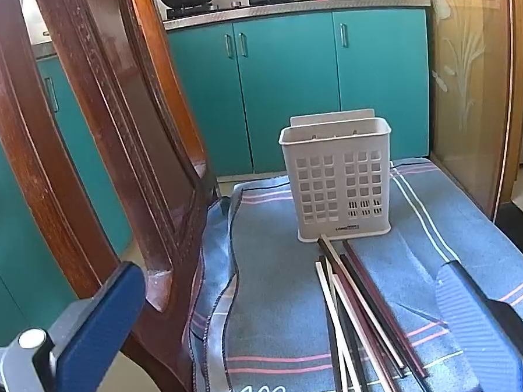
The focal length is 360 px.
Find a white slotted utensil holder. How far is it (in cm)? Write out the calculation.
Location: (336, 180)
Edge pixels: (332, 114), (344, 238)
Span in the image = √((344 − 332)² + (238 − 114)²) = 125 px
Actual span ≈ 17.7 cm
Distance from the camera = focal length × actual span ÷ span in the image = 360 × 17.7 ÷ 125 = 51.0 cm
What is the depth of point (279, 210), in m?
0.571
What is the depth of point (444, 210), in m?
0.503
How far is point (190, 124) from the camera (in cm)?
56.1
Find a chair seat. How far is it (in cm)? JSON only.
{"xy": [269, 314], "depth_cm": 37.2}
